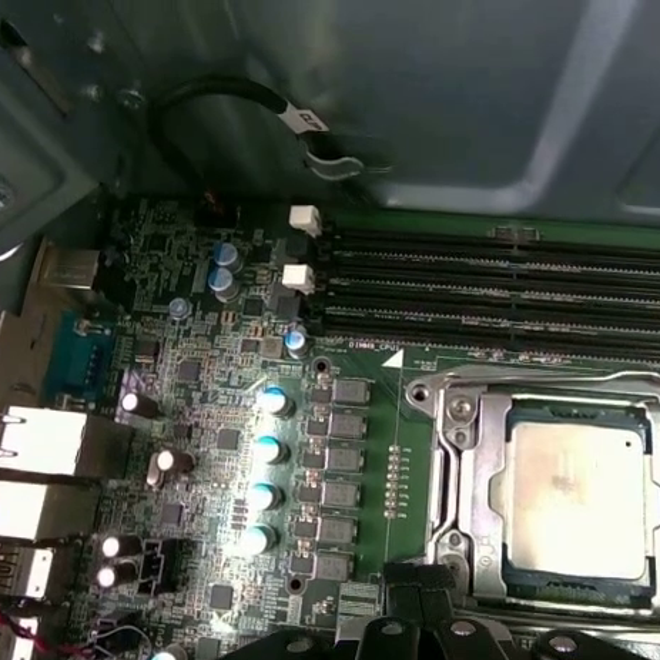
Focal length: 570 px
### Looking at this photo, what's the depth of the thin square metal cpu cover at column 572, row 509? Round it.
Roughly 0.16 meters.

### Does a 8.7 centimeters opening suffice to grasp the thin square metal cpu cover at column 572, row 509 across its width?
yes

